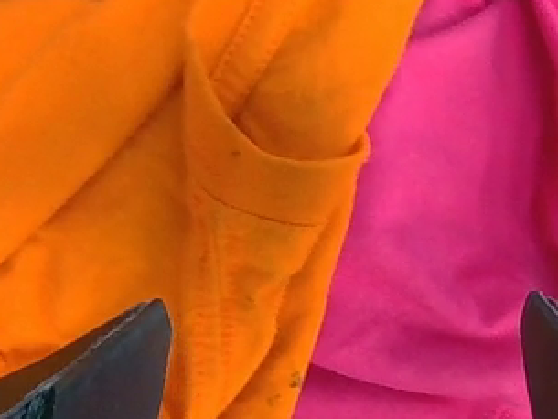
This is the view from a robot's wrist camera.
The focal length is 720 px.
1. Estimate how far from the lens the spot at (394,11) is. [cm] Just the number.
19.7
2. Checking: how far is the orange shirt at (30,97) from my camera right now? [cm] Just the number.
19.1
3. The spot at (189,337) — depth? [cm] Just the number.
18.9
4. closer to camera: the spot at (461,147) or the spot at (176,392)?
spot at (176,392)
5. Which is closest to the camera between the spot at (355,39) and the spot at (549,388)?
spot at (549,388)
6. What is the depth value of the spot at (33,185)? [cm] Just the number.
19.1
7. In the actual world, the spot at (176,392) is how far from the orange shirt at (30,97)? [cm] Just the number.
8.5
